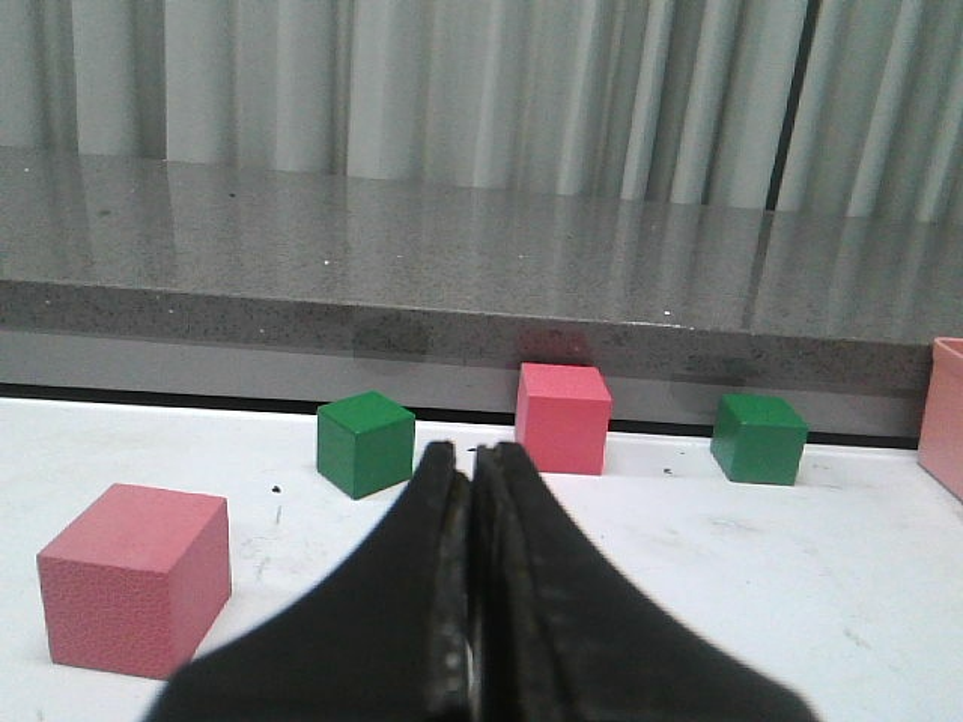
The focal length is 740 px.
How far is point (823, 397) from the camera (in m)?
0.595
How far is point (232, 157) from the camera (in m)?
1.179
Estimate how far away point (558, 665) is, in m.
0.063
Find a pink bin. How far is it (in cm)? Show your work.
Pixel: (941, 436)
Endpoints: (940, 339), (940, 480)
Size in the image = 480 - 339 = 141 px
Actual size: about 10.6 cm
Distance from the camera = focal length * actual size / size in the image = 740 * 10.6 / 141 = 55.6 cm
